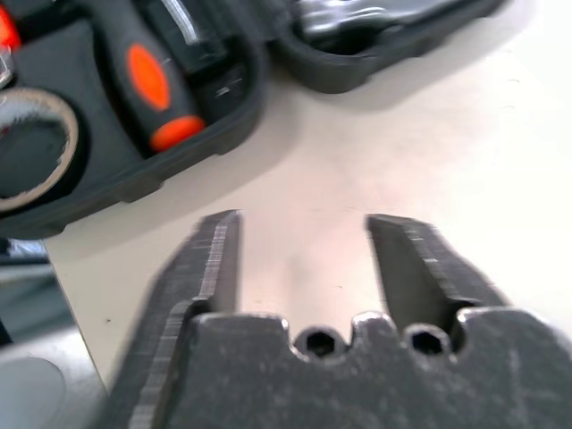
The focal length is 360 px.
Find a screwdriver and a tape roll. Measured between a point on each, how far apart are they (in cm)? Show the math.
Screwdriver: at (149, 82), depth ≈ 15.6 cm
Tape roll: at (22, 105), depth ≈ 15.3 cm
Gap across the image ≈ 5.6 cm
Depth gap = 15.6 - 15.3 = 0.3 cm
Total distance = √(gap across the image² + depth gap²) = √(5.6² + 0.3²) = 5.6 cm
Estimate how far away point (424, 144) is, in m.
0.175
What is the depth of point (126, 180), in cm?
14.7
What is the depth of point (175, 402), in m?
0.049
